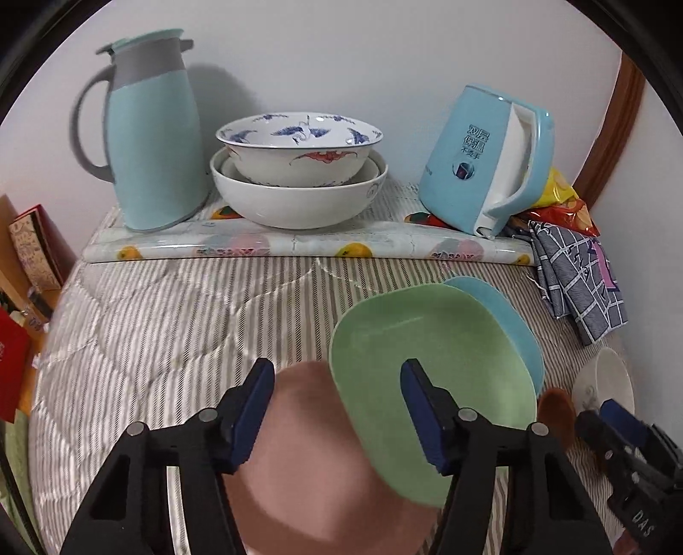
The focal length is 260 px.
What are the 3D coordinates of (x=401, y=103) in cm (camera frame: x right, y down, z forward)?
(9.6, -28.9, 30.4)

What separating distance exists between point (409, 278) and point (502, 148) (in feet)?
0.650

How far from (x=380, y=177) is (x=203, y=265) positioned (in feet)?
0.646

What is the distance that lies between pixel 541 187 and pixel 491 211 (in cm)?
8.0

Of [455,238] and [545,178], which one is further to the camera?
[455,238]

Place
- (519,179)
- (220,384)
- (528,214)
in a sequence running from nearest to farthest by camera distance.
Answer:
(220,384) → (519,179) → (528,214)

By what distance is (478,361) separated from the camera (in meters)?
0.177

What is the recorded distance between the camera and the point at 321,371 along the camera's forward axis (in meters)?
0.168

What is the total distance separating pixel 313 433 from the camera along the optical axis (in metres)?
0.159

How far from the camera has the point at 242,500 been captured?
124 millimetres

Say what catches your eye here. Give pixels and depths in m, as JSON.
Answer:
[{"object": "rolled printed mat", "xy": [299, 247], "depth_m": 0.251}, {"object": "pink plate", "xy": [307, 461], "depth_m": 0.151}, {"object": "kettle", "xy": [482, 158], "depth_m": 0.247}, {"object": "tall jug", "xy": [153, 141], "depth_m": 0.183}]

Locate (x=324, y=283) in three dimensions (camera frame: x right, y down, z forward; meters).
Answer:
(-0.012, -0.013, 0.249)

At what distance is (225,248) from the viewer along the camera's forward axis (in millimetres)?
237

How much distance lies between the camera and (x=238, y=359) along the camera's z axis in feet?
0.635

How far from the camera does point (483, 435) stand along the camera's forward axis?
0.210 ft

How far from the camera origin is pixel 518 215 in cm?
35.3

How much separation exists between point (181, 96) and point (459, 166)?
0.333 metres

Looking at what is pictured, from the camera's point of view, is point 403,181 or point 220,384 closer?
point 220,384
